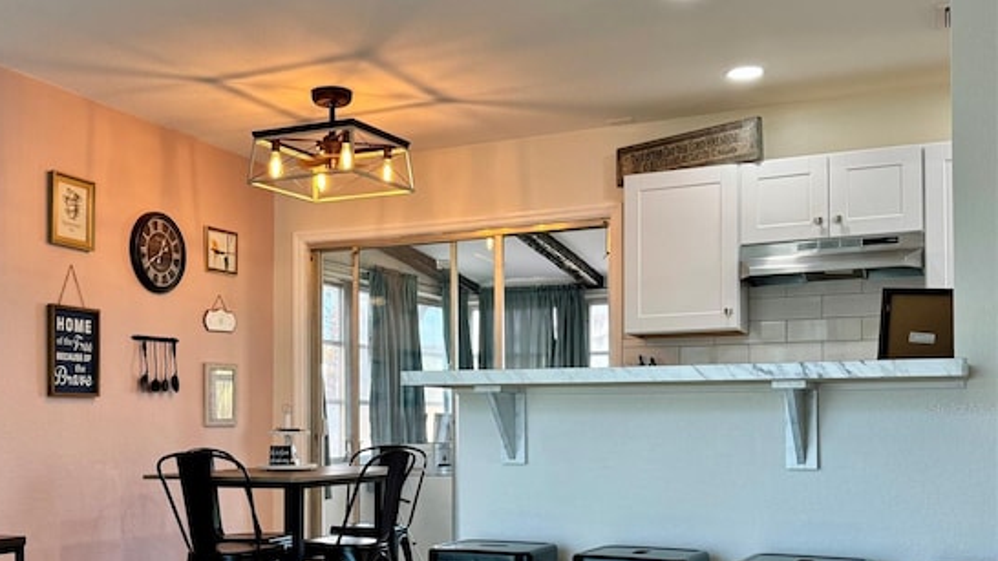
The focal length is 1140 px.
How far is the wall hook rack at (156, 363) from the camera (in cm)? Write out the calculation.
Endpoints: (155, 335), (155, 393)
Physical size ≈ 31.0 cm
Apparent size = 393 - 335 = 58 px
Depth = focal length * physical size / apparent size = 1140 * 31.0 / 58 = 609.3 cm
